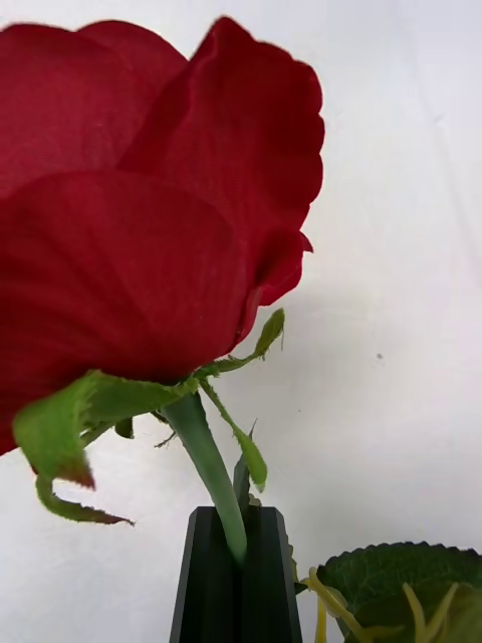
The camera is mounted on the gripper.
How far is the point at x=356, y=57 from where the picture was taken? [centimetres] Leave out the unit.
20.3

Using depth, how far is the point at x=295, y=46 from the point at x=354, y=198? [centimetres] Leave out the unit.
8.5

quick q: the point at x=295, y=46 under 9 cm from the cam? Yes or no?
no

